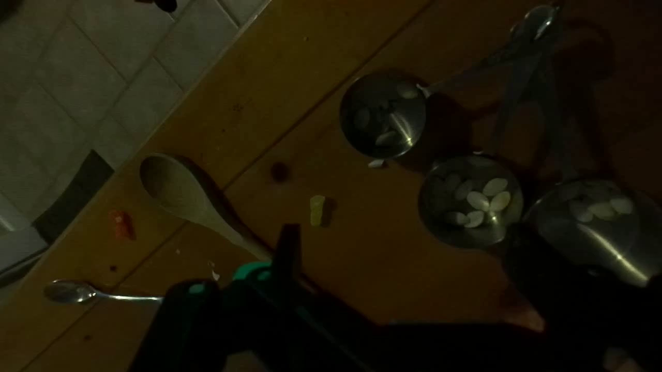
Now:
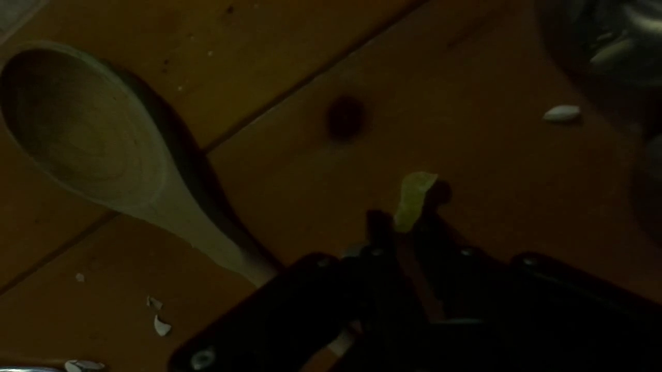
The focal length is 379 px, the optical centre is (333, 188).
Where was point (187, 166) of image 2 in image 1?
[215, 198]
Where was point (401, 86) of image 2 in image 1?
[301, 156]
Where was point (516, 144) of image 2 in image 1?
[359, 179]
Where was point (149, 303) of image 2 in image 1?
[209, 263]
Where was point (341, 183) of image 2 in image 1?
[284, 202]
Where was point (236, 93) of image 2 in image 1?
[231, 164]
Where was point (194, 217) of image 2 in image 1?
[220, 222]
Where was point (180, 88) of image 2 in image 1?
[208, 163]
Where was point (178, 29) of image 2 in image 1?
[204, 139]
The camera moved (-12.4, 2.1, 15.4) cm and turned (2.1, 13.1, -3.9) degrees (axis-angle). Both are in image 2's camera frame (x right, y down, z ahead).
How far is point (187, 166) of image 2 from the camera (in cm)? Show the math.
Same point in image 1: (215, 198)
Lens distortion: small
With the camera's turn undone = (215, 198) rotated by (-2.1, -13.1, 3.9) degrees = (110, 202)
Shift in x = 110 - 187 = -77 px
Pixels from centre = 110 - 333 = -223 px
Depth = (focal length * move right - pixels from centre * move ahead) / shift = (379 * (-12.4) - (-223) * 15.4) / (-77) = (-4699.6 - (-3434.2)) / (-77) = -1265.4 / (-77) = 16.4 cm
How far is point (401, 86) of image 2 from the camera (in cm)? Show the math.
Same point in image 1: (301, 156)
Lens distortion: small
With the camera's turn undone = (301, 156) rotated by (-2.1, -13.1, 3.9) degrees = (213, 164)
Shift in x = 213 - 401 = -188 px
Pixels from centre = 213 - 333 = -120 px
Depth = (focal length * move right - pixels from centre * move ahead) / shift = (379 * (-12.4) - (-120) * 15.4) / (-188) = (-4699.6 - (-1848)) / (-188) = -2851.6 / (-188) = 15.2 cm
